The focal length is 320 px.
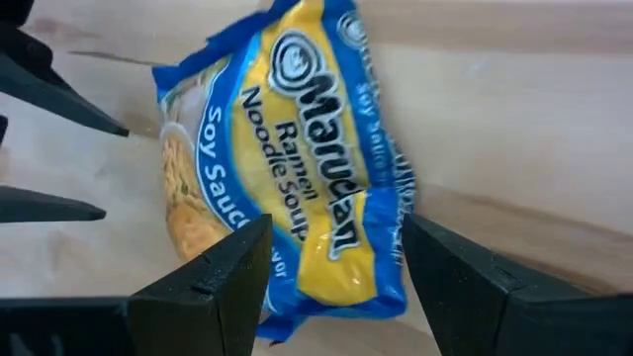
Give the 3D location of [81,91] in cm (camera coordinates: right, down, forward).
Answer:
(-17.0, -6.3, 23.4)

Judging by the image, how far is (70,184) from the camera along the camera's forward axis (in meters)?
0.24

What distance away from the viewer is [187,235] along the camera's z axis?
0.478 feet

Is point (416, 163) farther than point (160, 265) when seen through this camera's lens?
No

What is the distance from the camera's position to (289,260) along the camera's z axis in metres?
0.13

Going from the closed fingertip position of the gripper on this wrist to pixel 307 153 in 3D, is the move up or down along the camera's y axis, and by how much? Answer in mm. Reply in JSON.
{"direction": "up", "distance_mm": 28}

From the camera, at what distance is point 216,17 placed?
0.577 feet

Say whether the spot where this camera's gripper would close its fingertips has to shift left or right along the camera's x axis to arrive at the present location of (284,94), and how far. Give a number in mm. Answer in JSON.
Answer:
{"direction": "left", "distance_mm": 21}

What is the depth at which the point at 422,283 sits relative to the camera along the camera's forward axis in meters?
0.09

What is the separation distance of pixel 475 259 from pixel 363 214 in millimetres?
50

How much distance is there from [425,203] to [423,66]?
54mm

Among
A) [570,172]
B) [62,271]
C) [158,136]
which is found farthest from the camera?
[62,271]

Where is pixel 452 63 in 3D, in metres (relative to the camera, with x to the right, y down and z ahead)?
(0.053, -0.044, 0.124)

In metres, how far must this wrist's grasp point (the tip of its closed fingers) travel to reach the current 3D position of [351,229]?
0.009

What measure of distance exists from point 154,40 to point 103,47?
53 millimetres

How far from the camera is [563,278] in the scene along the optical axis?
110 millimetres

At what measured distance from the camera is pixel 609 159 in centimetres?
10.4

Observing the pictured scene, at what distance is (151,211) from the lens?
0.20m

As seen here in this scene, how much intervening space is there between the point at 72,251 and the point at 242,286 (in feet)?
0.77

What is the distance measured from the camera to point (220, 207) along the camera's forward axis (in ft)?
0.45

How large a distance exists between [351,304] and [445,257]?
0.04 m

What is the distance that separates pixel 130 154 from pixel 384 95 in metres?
0.17

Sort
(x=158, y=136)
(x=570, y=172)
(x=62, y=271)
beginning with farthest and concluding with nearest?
(x=62, y=271) → (x=158, y=136) → (x=570, y=172)

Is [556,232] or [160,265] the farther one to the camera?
[160,265]

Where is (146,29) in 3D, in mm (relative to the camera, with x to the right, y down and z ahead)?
(-105, -93, 201)

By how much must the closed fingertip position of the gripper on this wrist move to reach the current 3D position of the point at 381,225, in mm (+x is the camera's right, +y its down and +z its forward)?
(13, -1, 6)

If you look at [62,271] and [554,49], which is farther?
[62,271]
